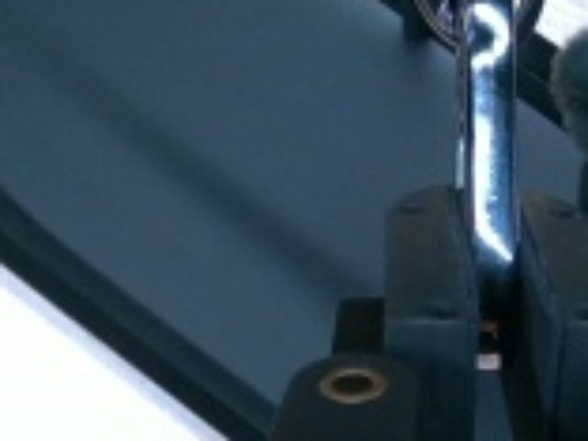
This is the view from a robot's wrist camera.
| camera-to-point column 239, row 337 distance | 0.276 metres |
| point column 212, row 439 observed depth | 0.274 metres |
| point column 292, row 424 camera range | 0.069 metres |
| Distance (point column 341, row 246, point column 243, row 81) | 0.067 metres |
